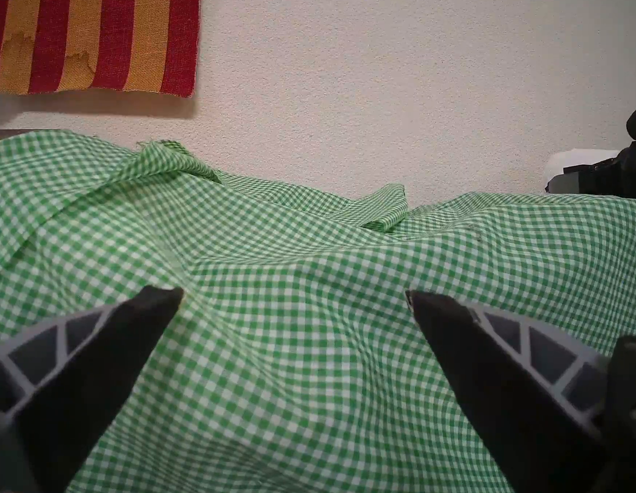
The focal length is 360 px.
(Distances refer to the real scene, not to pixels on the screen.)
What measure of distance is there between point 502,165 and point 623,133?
0.954 feet

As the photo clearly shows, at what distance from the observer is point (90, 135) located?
1.483ft

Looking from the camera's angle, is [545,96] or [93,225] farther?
[545,96]

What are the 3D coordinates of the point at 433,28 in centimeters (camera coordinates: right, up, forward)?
(17.8, 32.4, 49.0)

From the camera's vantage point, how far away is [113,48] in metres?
0.422

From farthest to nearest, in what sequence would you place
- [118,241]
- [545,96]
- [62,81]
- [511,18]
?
[545,96] > [511,18] > [62,81] > [118,241]

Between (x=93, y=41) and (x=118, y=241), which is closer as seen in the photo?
(x=118, y=241)

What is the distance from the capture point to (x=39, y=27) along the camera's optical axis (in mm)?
393

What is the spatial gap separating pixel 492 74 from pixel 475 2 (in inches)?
4.61

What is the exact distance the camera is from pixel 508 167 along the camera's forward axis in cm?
56.4

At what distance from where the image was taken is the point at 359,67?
1.600ft

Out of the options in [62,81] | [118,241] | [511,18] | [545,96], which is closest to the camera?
[118,241]

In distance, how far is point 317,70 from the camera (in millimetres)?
480

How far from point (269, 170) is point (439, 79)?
292 millimetres

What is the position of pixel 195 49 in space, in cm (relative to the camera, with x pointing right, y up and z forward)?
(-16.5, 26.7, 43.8)

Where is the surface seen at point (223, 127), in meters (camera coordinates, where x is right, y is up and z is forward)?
(-0.131, 0.167, 0.478)

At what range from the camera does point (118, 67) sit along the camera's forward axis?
1.400ft

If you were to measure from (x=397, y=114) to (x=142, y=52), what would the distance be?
1.237 ft

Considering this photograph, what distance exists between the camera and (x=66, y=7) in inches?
15.57

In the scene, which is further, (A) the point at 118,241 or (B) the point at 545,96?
(B) the point at 545,96

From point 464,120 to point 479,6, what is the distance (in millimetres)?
184

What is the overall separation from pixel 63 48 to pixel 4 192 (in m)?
0.418

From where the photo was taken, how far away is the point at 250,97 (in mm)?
474
